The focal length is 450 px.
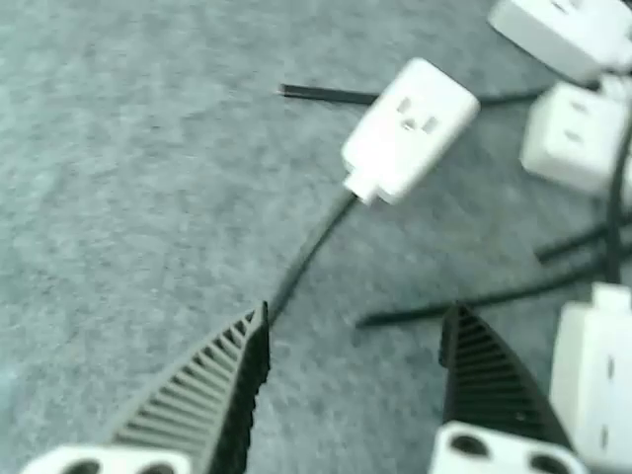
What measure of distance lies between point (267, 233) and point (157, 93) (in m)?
0.067

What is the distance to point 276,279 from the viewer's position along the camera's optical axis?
0.532ft

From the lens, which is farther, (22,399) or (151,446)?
(22,399)

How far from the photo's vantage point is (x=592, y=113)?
0.153m

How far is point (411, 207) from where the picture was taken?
160 mm

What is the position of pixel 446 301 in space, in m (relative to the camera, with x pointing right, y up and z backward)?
(0.050, -0.024, -0.159)

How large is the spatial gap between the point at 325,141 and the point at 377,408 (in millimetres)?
97

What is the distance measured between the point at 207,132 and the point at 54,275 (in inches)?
2.95

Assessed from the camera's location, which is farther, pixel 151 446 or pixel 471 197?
pixel 471 197

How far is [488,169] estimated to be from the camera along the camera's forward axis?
16.2 cm

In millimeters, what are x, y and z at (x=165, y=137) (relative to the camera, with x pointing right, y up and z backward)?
(-52, 35, -167)

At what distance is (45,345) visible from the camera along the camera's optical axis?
159 mm

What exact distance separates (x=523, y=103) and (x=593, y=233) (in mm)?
53

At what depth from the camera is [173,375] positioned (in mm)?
95

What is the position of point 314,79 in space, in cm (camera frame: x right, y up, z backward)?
(0.3, 5.7, -16.7)

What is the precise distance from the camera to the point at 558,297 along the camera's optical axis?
0.159m

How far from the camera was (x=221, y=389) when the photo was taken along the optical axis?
9.2cm

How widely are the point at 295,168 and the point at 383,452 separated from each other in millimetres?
104

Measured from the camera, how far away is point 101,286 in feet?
0.529

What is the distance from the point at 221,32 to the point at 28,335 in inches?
5.16
